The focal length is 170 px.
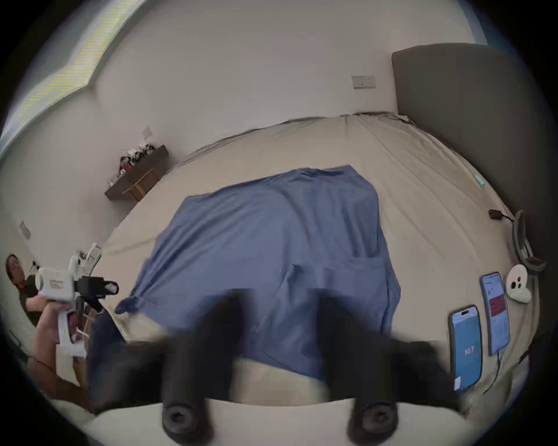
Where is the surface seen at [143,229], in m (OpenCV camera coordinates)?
(-0.631, 0.028, 0.603)

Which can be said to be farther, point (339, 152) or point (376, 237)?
point (339, 152)

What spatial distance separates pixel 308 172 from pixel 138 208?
1.152 meters

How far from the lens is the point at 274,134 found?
96.7 cm

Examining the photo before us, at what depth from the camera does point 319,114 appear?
1064 millimetres

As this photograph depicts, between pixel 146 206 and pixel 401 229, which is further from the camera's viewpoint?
pixel 146 206

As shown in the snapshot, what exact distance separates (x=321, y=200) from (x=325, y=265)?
18.5 centimetres

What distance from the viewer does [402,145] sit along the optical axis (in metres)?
0.508

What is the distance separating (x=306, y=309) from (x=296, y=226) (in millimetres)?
186

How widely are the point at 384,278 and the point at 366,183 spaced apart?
0.271 metres

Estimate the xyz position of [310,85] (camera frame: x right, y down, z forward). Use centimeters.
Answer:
(22.7, -99.7, 90.8)

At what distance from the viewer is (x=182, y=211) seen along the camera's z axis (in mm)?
584

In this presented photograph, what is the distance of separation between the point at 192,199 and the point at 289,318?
607mm

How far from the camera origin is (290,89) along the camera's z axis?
0.953 meters

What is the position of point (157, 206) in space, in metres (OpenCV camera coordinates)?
(-0.647, -0.089, 0.731)

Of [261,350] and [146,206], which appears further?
[146,206]

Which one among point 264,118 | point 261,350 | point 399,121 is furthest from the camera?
point 264,118

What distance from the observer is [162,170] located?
4.961 ft

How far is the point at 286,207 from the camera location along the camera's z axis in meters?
0.427

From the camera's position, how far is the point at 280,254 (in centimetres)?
33.0

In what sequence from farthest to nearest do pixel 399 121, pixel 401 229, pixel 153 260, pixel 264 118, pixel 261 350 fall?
pixel 264 118, pixel 399 121, pixel 153 260, pixel 401 229, pixel 261 350

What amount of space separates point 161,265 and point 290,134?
912 millimetres

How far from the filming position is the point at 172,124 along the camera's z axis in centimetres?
124.0
